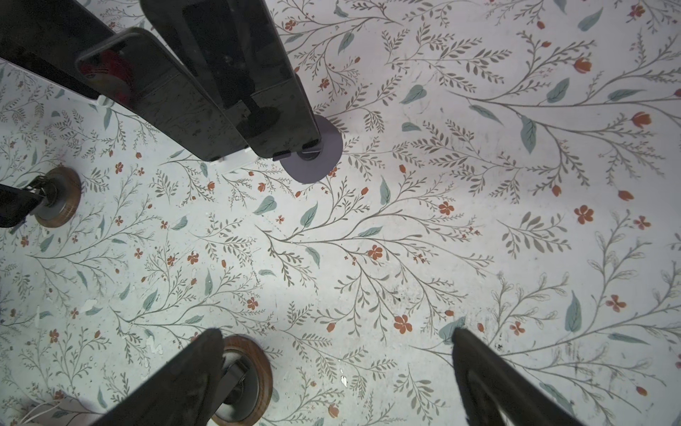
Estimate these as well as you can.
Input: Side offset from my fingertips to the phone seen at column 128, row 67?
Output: Left: 17.2 cm
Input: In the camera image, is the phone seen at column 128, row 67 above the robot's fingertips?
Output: Yes
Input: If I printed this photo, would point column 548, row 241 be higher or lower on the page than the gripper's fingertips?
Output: Higher
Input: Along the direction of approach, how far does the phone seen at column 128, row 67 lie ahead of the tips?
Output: 16.6 cm
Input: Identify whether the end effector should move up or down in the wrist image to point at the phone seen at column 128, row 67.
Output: Up
